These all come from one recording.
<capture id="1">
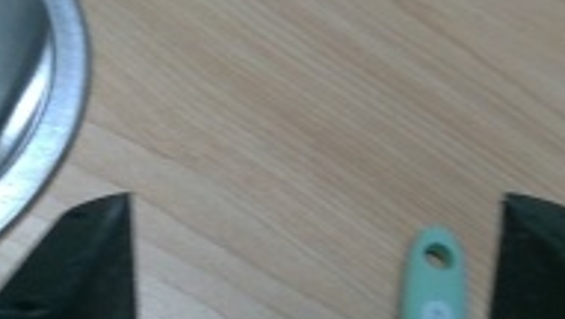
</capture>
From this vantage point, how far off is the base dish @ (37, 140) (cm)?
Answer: 17
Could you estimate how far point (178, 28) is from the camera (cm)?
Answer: 19
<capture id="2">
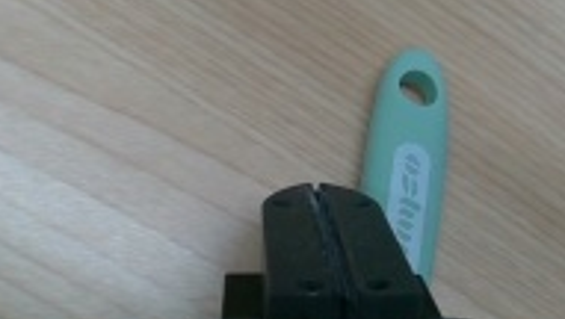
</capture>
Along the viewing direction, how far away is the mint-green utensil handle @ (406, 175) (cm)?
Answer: 12
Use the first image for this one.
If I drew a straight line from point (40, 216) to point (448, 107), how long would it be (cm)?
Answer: 12
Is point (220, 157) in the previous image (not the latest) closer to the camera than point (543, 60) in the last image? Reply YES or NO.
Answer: NO
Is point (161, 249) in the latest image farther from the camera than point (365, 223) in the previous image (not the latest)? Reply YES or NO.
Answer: NO
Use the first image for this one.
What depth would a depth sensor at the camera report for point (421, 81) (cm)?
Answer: 19
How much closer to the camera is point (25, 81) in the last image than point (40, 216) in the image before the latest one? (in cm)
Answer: 4
